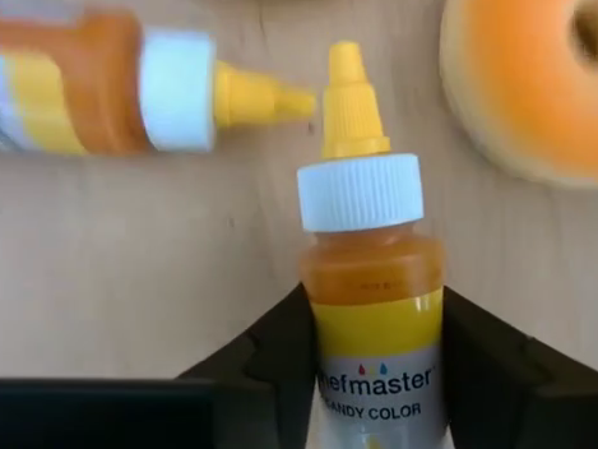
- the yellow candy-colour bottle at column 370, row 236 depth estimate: 83 millimeters
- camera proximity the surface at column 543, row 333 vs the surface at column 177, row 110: the surface at column 177, row 110
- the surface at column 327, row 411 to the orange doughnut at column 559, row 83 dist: 100 millimeters
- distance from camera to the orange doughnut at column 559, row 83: 102 millimeters
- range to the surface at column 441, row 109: 126 millimeters
